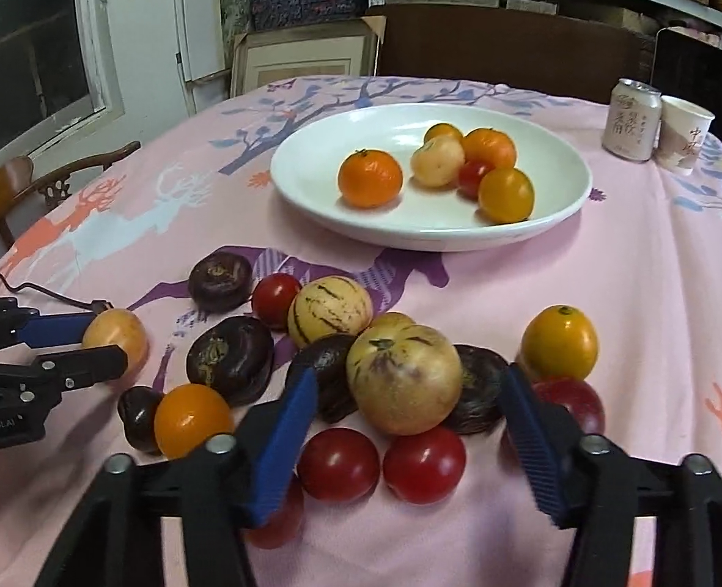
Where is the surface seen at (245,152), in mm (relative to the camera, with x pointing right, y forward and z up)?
(-136, 396, 158)

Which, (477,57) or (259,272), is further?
(477,57)

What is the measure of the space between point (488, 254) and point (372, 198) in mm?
86

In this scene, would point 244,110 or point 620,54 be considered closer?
point 244,110

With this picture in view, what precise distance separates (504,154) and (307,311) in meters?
0.202

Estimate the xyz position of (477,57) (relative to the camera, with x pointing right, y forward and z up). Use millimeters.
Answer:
(338, 949, 725)

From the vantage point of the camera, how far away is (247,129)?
458 mm

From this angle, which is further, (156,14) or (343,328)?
(156,14)

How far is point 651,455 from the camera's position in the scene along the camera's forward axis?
0.375 feet

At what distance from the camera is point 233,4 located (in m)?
1.177

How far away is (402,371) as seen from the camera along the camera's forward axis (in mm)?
114

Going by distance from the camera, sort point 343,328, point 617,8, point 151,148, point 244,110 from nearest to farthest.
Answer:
point 343,328
point 151,148
point 244,110
point 617,8

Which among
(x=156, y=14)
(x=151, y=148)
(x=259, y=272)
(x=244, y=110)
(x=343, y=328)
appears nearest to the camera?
(x=343, y=328)

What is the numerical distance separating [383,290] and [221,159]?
0.944ft

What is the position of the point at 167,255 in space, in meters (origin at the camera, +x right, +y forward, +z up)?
(-0.152, 0.266, 0.027)

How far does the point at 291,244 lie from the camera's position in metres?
0.259

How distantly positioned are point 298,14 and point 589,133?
1.334 meters

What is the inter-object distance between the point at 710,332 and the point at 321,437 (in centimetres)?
22.1

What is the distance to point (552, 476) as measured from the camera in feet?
0.214

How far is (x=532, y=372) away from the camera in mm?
152

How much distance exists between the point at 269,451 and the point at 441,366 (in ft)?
0.196

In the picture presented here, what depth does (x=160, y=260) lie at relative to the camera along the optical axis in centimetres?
26.3

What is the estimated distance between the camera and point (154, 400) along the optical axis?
0.490 ft
